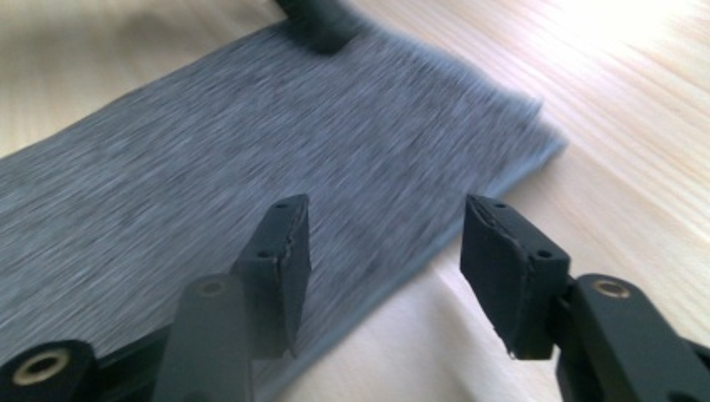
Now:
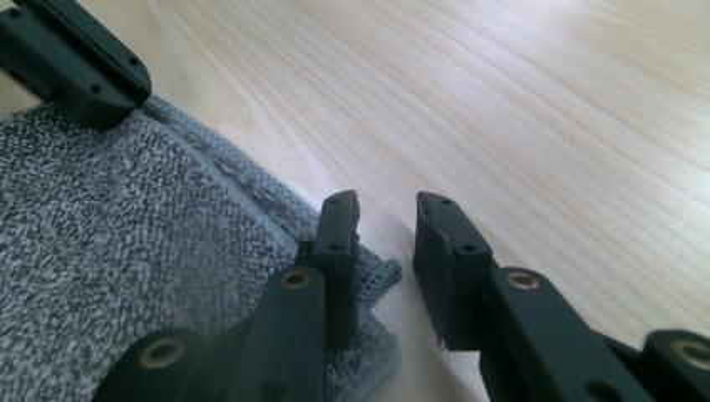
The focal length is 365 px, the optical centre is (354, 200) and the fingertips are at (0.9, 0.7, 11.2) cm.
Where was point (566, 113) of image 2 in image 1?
[671, 90]
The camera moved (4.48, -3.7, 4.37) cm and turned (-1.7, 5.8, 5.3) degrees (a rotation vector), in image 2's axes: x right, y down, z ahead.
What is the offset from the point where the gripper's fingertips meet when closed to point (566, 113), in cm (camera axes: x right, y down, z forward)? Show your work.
Match in image 1: (671, 90)
Lens distortion: small
With the camera's turn undone = (671, 90) rotated by (1.7, -5.8, -5.3) degrees = (603, 62)
Disparity in y = 62 - 113 = -51 px
Pixels from centre = 62 - 200 = -138 px
Depth = (focal length · move down - pixels from centre · move ahead) / disparity = (365 · (-3.7) - (-138) · 4.37) / (-51) = (-1350.5 - (-603.06)) / (-51) = -747.44 / (-51) = 14.7 cm
Right of the camera = (x - centre x) · depth / focal length = (566 - 354) · 14.7 / 365 = 8.5 cm
Down from the camera = (y - centre y) · depth / focal length = (113 - 200) · 14.7 / 365 = -3.5 cm
Offset = (right, down, depth) - fingertips = (8.5, -3.5, 14.7) - (0.9, 0.7, 11.2) = (7.6, -4.2, 3.5) cm
If I closed now, would that point be between the fingertips? no
